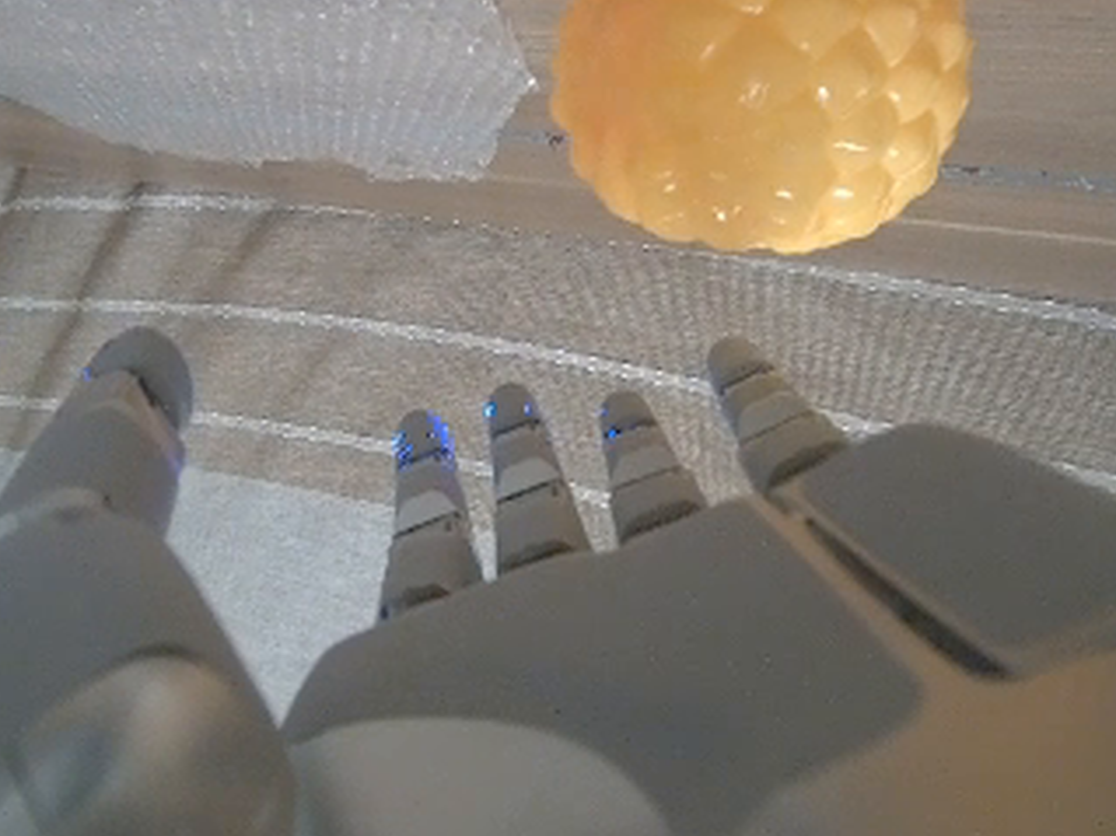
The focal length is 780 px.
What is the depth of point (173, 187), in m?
0.856
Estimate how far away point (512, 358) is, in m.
0.737
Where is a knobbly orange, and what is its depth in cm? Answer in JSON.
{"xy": [760, 54], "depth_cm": 15.9}
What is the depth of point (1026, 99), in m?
0.282
